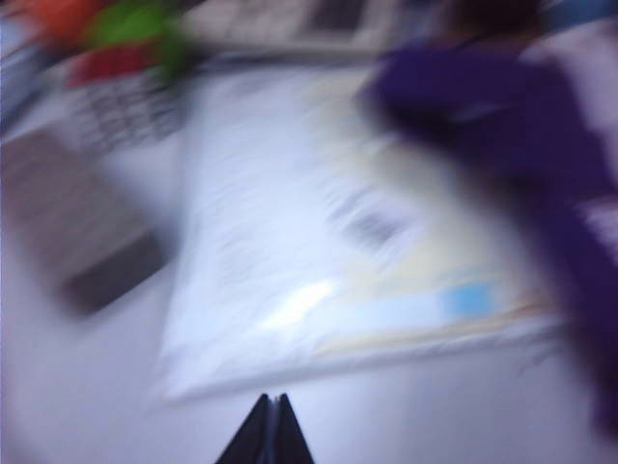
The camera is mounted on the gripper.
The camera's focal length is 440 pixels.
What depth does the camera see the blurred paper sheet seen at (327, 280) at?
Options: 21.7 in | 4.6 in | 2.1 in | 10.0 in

10.0 in

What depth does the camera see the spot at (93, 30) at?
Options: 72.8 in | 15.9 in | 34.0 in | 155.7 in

15.9 in

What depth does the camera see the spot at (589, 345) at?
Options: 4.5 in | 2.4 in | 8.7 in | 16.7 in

8.7 in

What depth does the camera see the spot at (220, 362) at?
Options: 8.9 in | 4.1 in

8.9 in

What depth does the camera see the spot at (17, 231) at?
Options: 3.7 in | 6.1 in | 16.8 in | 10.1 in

10.1 in

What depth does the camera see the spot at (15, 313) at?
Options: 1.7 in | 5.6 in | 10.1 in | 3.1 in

10.1 in

